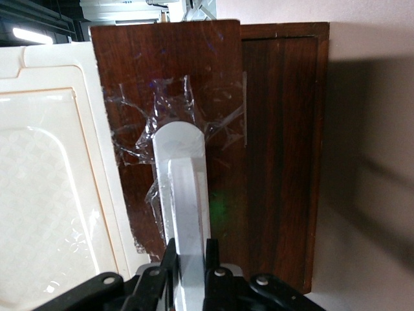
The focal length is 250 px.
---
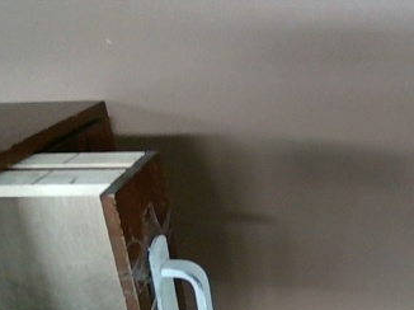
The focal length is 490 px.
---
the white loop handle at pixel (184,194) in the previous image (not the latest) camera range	129 mm
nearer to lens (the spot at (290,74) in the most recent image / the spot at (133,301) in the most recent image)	the spot at (133,301) in the most recent image
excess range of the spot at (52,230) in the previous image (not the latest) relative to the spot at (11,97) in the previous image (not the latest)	47 mm
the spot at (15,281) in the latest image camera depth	451 mm
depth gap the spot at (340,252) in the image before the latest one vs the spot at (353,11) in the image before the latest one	67 mm
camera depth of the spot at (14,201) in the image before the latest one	256 mm
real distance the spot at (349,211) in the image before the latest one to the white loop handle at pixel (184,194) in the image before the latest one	203 mm
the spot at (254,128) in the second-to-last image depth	260 mm
